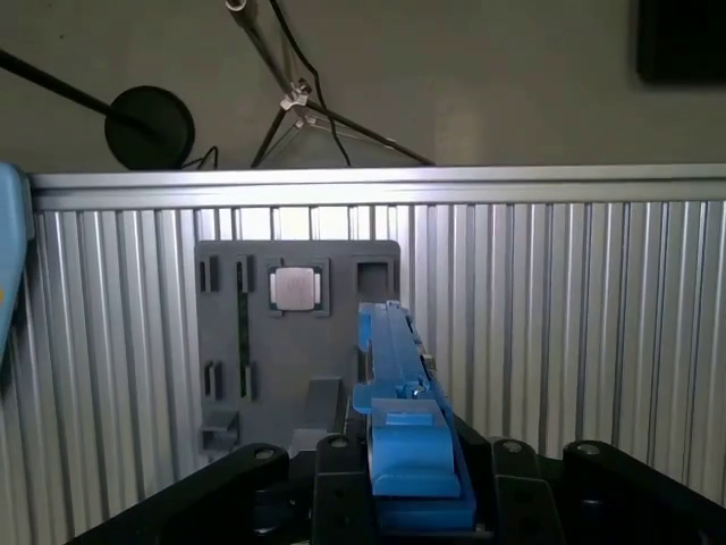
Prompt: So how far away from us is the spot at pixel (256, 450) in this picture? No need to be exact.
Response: The distance between the lens and the spot at pixel (256, 450) is 11 cm.

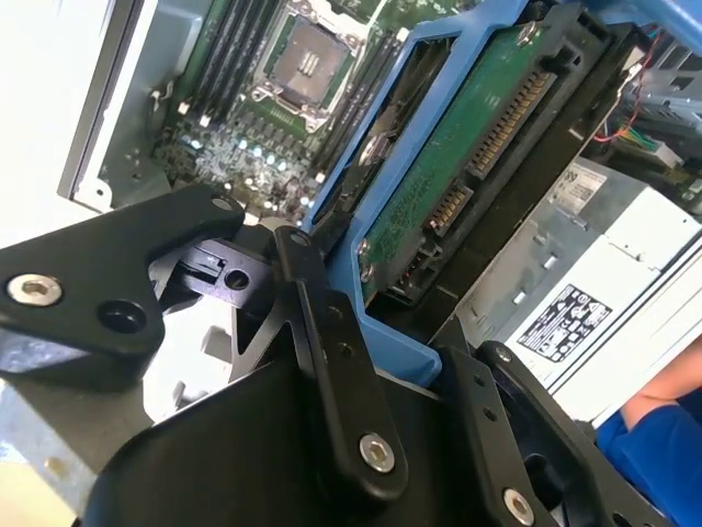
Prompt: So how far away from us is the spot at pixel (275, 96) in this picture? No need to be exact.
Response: The distance between the lens and the spot at pixel (275, 96) is 40 cm.

